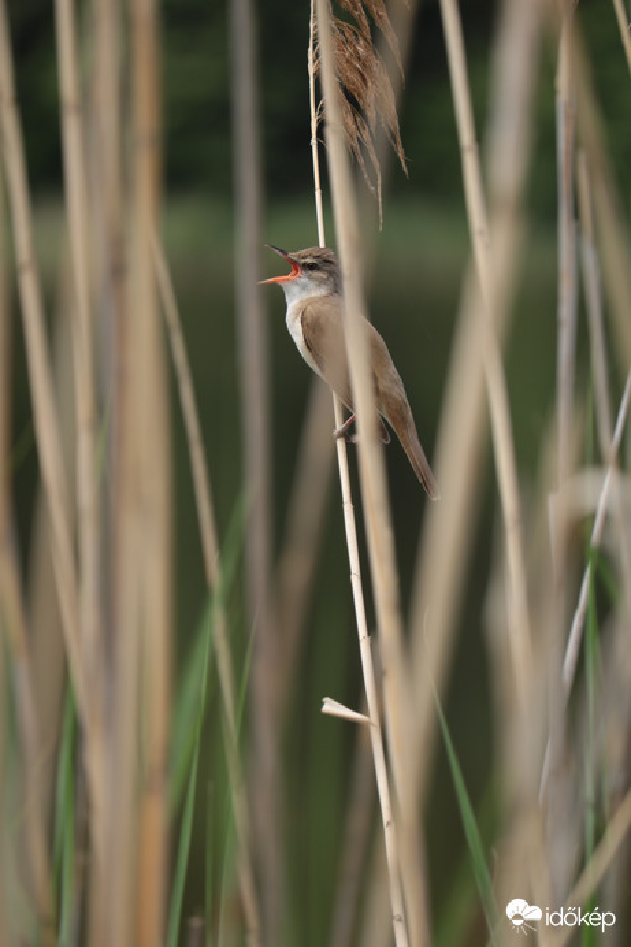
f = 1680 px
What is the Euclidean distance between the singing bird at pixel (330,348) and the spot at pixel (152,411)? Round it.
40 cm.

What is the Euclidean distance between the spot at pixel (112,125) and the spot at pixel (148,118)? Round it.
3 cm.

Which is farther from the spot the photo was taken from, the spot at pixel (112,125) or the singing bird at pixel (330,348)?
The singing bird at pixel (330,348).

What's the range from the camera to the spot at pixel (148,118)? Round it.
50 cm.

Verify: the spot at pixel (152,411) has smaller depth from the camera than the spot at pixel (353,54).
Yes.

